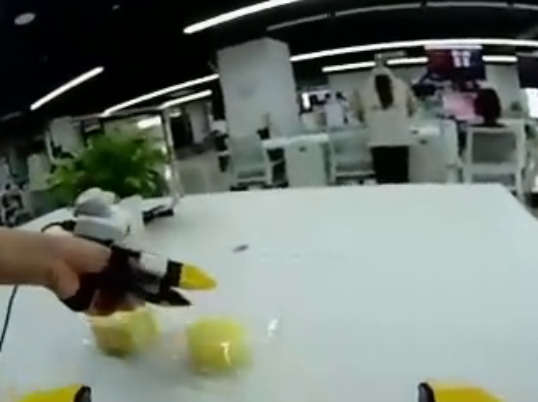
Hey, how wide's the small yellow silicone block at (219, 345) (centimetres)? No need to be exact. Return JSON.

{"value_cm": 7}

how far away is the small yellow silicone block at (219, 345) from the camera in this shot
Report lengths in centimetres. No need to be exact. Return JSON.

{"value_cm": 38}

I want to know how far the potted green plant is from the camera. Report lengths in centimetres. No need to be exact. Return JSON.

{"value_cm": 92}

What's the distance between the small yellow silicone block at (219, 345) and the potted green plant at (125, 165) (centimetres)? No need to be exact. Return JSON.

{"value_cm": 71}

